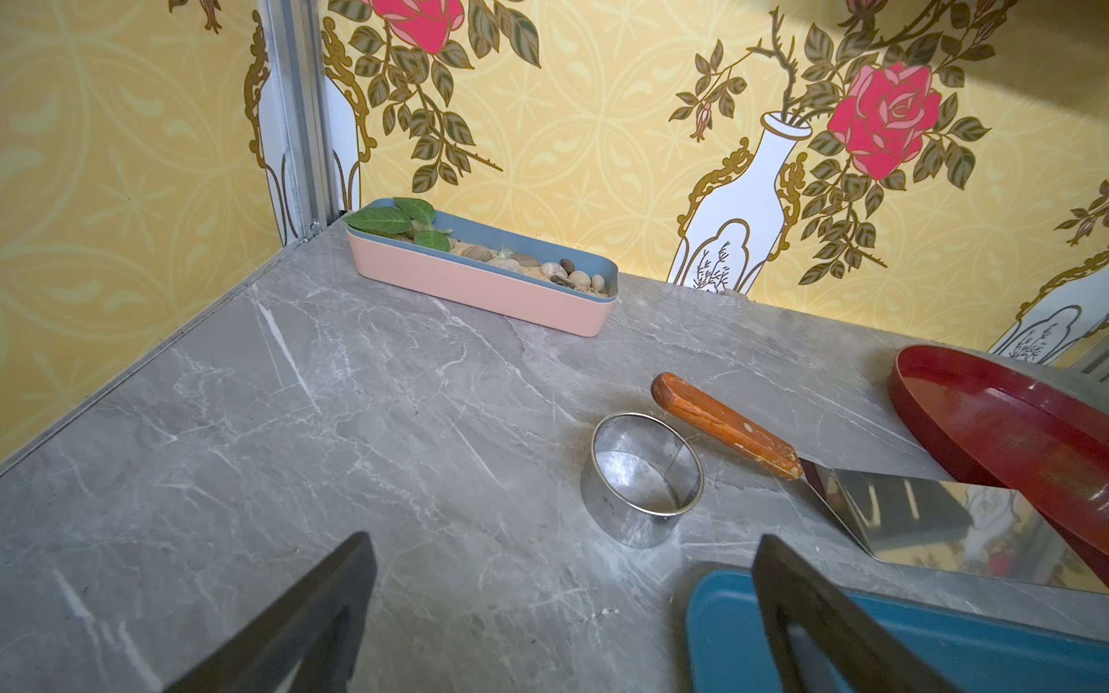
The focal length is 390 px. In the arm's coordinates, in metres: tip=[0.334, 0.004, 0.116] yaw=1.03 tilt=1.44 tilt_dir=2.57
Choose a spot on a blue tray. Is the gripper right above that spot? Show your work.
Blue tray: pixel (991, 655)
Spot straight below the gripper: below the image
Gap right in the image ≈ 0.278 m
Gap up in the image ≈ 0.034 m
Image right, in the arm's axes = (cos(yaw), sin(yaw)) = (cos(1.03), sin(1.03)) = (0.515, 0.857)
Image up, in the arm's axes = (-sin(yaw), cos(yaw)) = (-0.857, 0.515)
Move = gap right * image right + gap up * image up = 0.278 * (0.515, 0.857) + 0.034 * (-0.857, 0.515) = (0.114, 0.256) m
New position = tip + move = (0.334, 0.004) + (0.114, 0.256) = (0.448, 0.260) m
Distance to move = sqrt(0.114^2 + 0.256^2) = 0.280 m
Lined up (within 0.02 m)? 0.280 >= 0.02, so no
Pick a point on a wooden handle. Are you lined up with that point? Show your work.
Wooden handle: pixel (679, 398)
Spot straight below the gripper: below the image
Gap right in the image ≈ 0.092 m
Gap up in the image ≈ 0.134 m
Image right, in the arm's axes = (cos(yaw), sin(yaw)) = (cos(1.03), sin(1.03)) = (0.515, 0.857)
Image up, in the arm's axes = (-sin(yaw), cos(yaw)) = (-0.857, 0.515)
Move = gap right * image right + gap up * image up = 0.092 * (0.515, 0.857) + 0.134 * (-0.857, 0.515) = (-0.067, 0.148) m
New position = tip + move = (0.334, 0.004) + (-0.067, 0.148) = (0.267, 0.152) m
Distance to move = sqrt((-0.067)^2 + 0.148^2) = 0.162 m
Lined up (within 0.02 m)? 0.162 >= 0.02, so no
